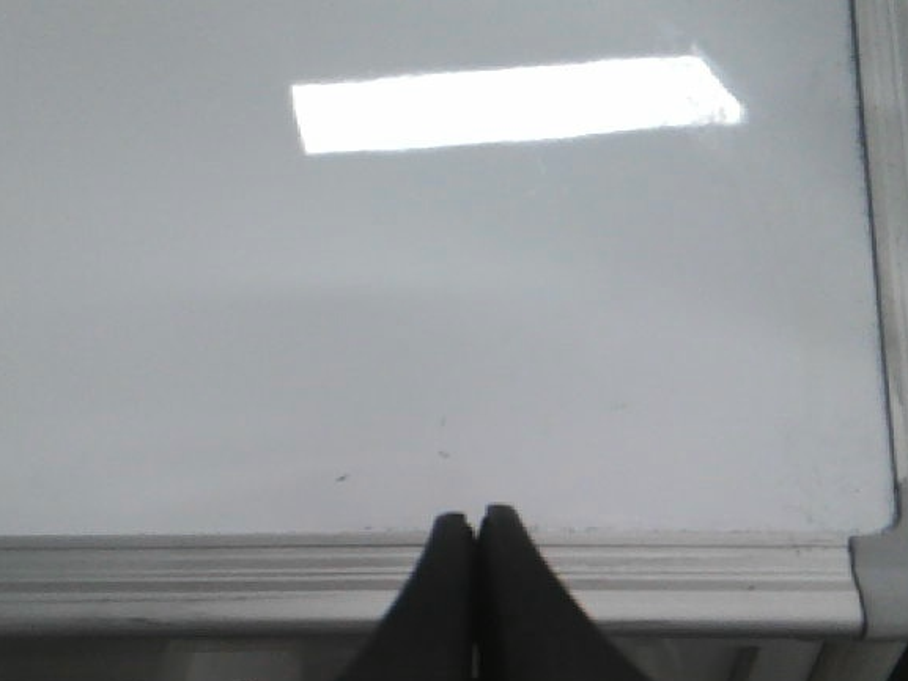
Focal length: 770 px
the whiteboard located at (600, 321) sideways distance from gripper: right 0.03 metres
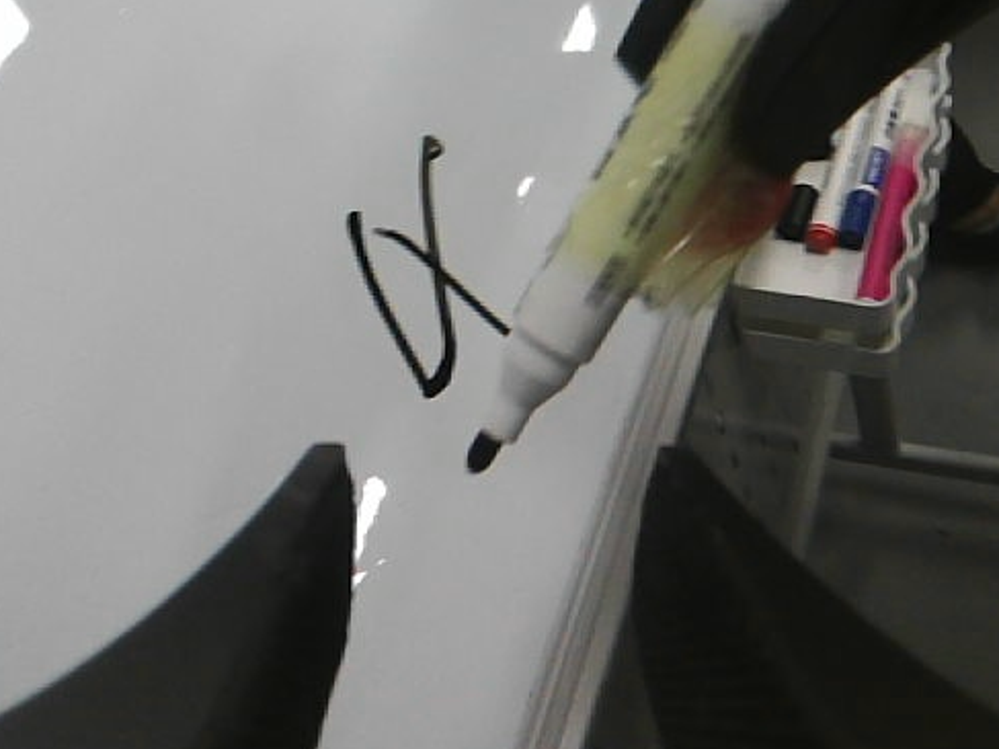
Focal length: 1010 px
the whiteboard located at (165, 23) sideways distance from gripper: left 0.11 metres
